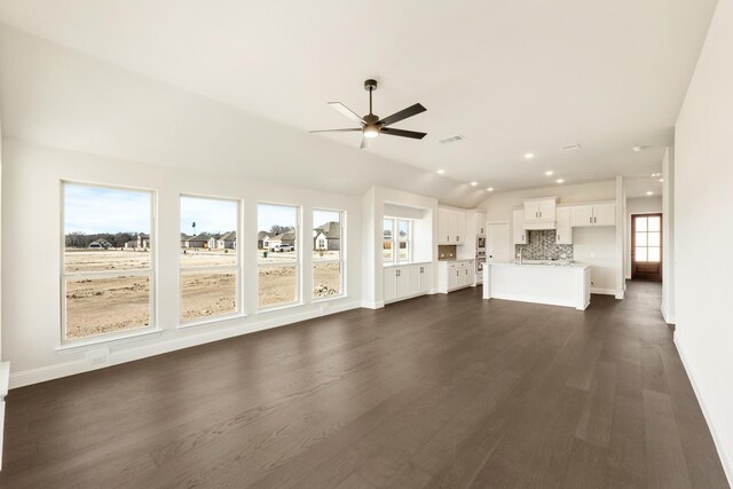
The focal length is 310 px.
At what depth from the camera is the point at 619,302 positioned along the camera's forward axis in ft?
23.0

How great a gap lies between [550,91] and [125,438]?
4.93 meters

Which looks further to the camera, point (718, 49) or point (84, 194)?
point (84, 194)

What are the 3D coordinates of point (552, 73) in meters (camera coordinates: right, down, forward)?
(1.78, -1.63, 2.99)

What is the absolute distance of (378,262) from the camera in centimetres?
678

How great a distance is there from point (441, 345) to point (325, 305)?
259 centimetres

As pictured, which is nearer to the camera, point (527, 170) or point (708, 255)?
point (708, 255)

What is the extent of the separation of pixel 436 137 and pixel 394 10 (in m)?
2.85

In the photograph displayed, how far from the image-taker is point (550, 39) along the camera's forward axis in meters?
2.47

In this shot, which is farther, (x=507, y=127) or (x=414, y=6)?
(x=507, y=127)

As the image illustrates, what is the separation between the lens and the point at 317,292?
612 cm

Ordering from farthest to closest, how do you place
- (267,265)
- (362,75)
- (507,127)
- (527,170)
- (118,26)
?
(527,170), (267,265), (507,127), (362,75), (118,26)

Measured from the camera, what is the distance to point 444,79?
3.07 meters

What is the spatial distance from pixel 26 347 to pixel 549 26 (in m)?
5.58

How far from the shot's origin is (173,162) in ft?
13.3

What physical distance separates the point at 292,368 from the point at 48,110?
3.49 meters

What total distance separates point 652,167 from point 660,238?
5905 millimetres

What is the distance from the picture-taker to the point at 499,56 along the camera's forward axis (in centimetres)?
269

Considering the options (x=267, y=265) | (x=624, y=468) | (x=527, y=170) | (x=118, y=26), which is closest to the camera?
(x=624, y=468)

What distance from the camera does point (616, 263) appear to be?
25.3ft

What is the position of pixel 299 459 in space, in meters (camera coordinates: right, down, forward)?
(-0.44, 1.40, 2.03)

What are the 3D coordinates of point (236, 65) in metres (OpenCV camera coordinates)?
(-1.17, -1.61, 2.82)

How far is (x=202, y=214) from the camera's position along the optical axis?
4609mm
